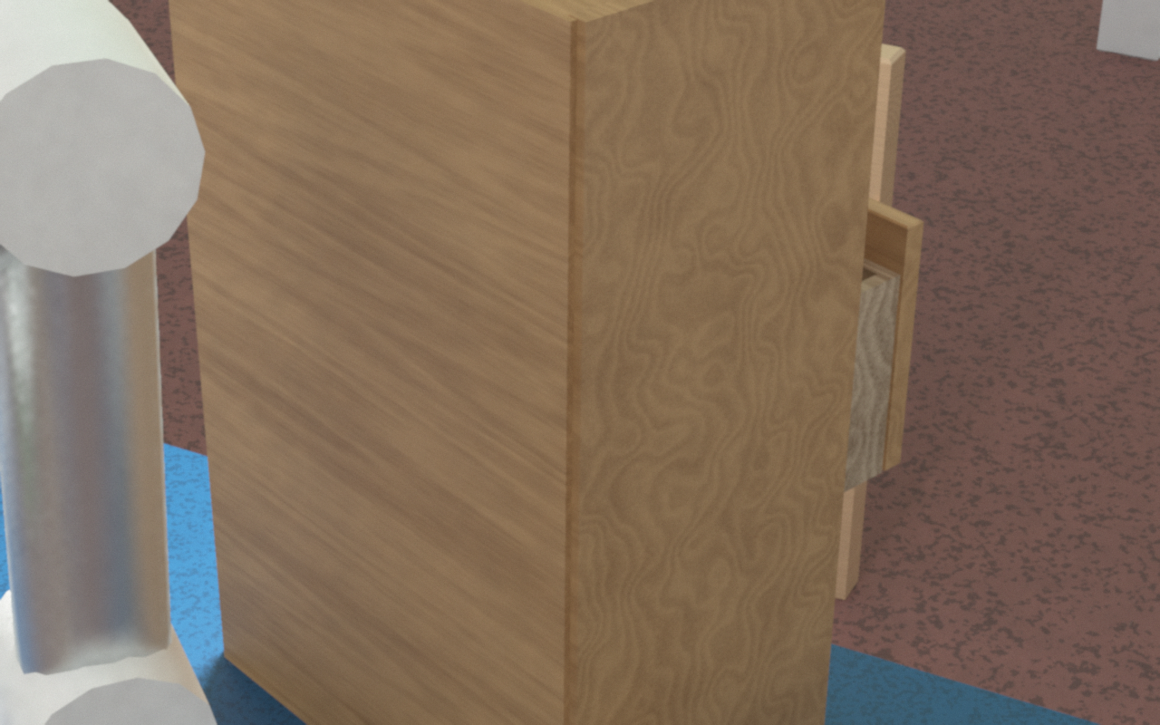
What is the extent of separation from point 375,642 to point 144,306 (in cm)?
27.0

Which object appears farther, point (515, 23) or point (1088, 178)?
point (1088, 178)

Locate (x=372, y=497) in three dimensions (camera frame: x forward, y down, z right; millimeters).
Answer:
(1110, 67, -103)

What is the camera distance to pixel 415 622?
44.02 inches

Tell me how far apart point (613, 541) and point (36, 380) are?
0.264 meters

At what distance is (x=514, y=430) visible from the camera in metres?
0.994

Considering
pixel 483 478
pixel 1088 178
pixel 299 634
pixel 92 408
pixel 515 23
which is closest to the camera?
pixel 515 23

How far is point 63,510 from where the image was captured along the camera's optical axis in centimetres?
98.6

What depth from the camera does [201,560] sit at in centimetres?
138.5

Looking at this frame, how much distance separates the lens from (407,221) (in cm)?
100.4

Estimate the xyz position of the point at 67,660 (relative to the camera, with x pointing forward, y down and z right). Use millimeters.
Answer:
(1026, 137, -236)

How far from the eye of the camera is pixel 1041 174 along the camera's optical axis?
3.582 m

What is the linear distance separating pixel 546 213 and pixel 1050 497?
1.949 metres

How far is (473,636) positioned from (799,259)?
24.3cm

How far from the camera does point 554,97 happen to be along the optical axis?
2.933 ft

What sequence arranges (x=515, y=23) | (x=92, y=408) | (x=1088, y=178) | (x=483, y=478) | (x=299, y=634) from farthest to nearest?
(x=1088, y=178) > (x=299, y=634) > (x=483, y=478) > (x=92, y=408) > (x=515, y=23)

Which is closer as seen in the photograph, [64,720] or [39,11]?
[39,11]

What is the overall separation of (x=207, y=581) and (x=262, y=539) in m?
0.165

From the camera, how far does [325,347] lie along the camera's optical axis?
109.5 cm

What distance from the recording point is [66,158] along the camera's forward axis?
0.889m

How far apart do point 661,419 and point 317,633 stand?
0.974 ft

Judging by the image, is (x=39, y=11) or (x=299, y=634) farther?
(x=299, y=634)

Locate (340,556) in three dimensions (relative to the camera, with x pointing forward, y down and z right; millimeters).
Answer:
(1155, 101, -124)
